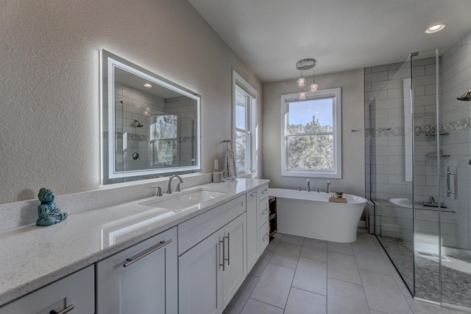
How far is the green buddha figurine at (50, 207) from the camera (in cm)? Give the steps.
Edges: (45, 187), (45, 226)
Real span ≈ 16.9 cm
Apparent span = 226 − 187 = 39 px
Focal length ≈ 200 px
Distance from the camera = focal length × real span / apparent span = 200 × 16.9 / 39 = 86.7 cm
